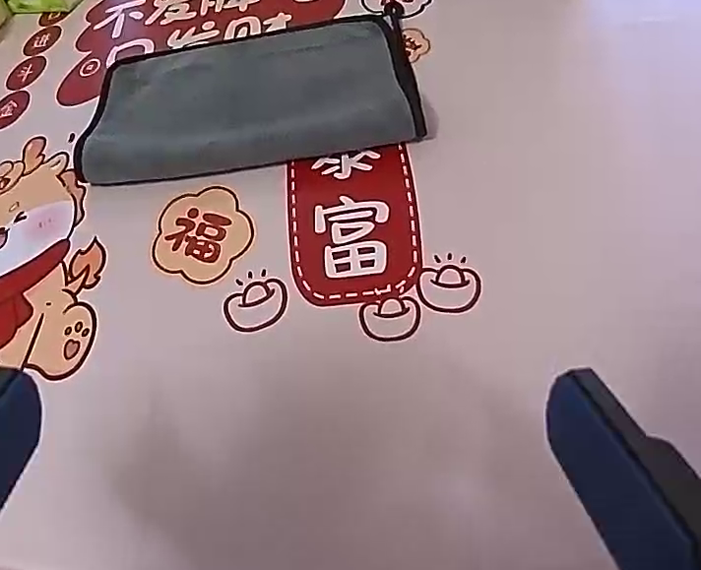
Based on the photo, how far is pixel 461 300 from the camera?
398 millimetres

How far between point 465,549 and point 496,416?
0.083 meters

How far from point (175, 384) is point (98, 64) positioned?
0.412 meters

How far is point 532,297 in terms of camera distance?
39.1cm

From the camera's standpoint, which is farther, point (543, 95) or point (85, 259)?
point (543, 95)

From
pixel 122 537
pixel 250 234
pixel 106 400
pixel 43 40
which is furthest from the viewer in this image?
pixel 43 40

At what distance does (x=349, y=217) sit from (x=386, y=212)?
28mm

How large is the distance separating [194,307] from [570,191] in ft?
0.954

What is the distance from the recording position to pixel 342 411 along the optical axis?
36.7 centimetres

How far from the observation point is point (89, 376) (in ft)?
1.299

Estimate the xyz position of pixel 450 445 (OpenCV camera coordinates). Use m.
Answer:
(0.060, 0.096, 0.348)

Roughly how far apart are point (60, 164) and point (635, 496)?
55.8 cm

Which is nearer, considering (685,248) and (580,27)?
(685,248)

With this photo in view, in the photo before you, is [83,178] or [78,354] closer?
[78,354]

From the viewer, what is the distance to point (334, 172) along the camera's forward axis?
1.539 feet

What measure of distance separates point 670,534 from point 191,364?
356 mm

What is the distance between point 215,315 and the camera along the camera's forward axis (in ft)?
1.357

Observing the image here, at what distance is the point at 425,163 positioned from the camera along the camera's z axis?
1.520 ft

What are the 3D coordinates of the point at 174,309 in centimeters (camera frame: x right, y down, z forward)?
(-12.5, 1.9, 41.9)

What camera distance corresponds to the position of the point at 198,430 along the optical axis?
370 mm

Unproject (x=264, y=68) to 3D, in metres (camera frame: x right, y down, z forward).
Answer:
(-0.080, -0.204, 0.539)

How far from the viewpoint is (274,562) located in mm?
322

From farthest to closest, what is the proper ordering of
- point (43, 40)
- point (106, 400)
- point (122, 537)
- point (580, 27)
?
1. point (43, 40)
2. point (580, 27)
3. point (106, 400)
4. point (122, 537)
